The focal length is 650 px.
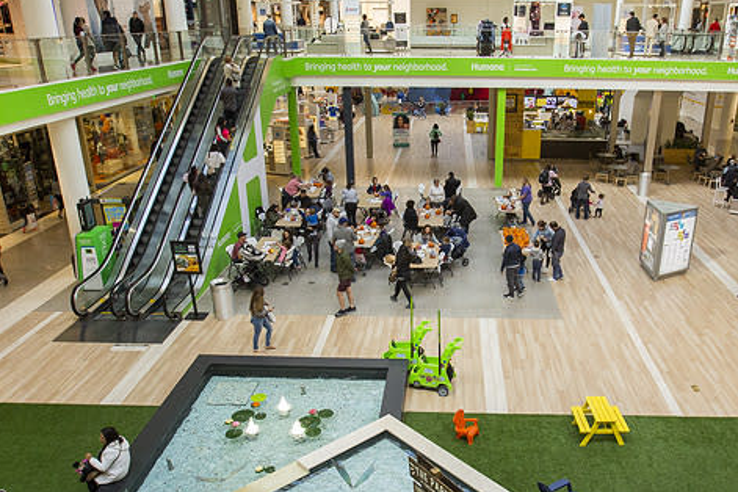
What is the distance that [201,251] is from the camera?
13189 millimetres

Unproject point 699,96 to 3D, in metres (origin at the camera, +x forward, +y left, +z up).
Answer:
(34.31, -18.09, 8.11)

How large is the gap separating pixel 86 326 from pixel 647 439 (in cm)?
951

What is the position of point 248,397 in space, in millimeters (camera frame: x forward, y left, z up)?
(9354, 1656, -2163)

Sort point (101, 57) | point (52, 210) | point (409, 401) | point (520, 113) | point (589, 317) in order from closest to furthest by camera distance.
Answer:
1. point (409, 401)
2. point (589, 317)
3. point (101, 57)
4. point (52, 210)
5. point (520, 113)

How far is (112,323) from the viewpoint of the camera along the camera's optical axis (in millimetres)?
12092

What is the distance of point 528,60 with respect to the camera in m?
18.4

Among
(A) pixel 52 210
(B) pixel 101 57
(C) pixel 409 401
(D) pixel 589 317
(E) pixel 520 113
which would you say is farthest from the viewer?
(E) pixel 520 113

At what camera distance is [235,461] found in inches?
320

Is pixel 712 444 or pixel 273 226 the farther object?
pixel 273 226

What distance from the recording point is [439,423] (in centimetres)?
860

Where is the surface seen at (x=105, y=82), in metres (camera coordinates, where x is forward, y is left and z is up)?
(14.26, 5.25, 3.27)

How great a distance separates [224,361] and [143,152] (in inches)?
700

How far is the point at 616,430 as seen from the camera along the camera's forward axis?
8.00 m

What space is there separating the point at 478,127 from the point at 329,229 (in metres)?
17.2

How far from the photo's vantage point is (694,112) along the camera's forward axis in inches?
1381

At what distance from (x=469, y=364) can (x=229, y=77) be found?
10167 mm

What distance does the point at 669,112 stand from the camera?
22793 millimetres

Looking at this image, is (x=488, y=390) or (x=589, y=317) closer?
(x=488, y=390)

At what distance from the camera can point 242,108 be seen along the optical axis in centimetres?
1631

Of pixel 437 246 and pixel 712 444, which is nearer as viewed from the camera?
pixel 712 444

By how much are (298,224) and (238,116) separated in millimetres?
3117

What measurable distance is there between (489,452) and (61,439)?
5.55 metres
